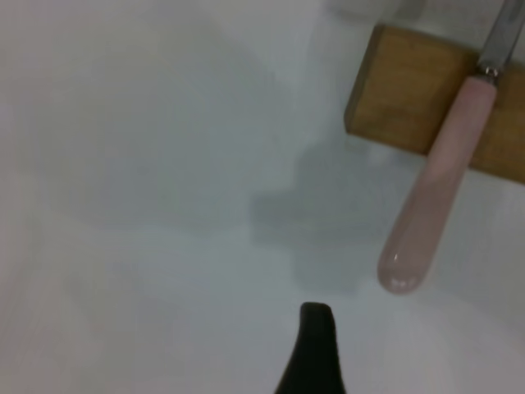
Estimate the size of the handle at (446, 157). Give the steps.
True size ≈ 6.3 cm
Edge pixels: (392, 292), (478, 79)
Size in the image = sqrt((478 - 392)^2 + (292 - 79)^2) = 230 px
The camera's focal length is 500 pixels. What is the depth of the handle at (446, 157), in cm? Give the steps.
Distance = focal length * true size / size in the image = 500 * 6.3 / 230 = 13.7 cm
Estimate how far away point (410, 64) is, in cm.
14.4
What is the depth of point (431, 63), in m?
0.14
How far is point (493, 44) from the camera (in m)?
0.14
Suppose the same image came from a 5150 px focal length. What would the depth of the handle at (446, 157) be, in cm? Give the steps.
Distance = focal length * true size / size in the image = 5150 * 6.3 / 230 = 141.1 cm
